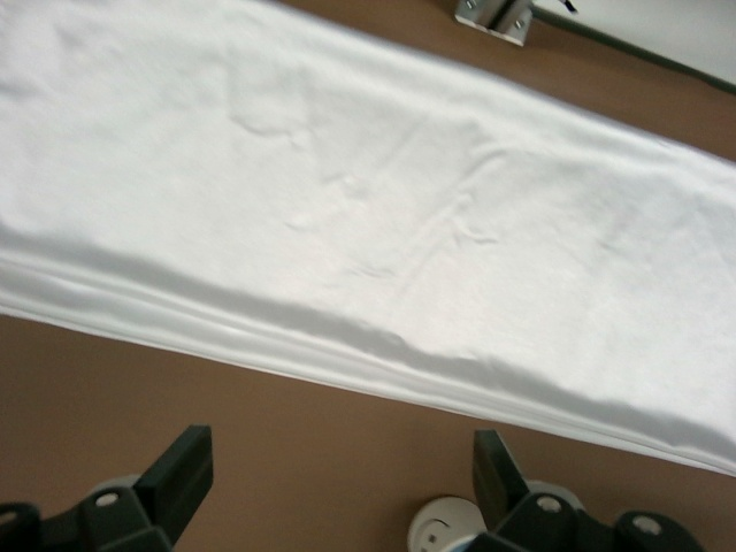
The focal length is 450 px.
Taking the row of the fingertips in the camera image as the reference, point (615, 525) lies below it.
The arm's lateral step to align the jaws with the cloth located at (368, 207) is 0.7 cm right.
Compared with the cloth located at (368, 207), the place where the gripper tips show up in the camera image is lower.
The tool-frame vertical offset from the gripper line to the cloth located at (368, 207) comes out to 11.1 cm up.
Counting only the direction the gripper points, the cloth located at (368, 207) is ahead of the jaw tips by 30.6 cm.
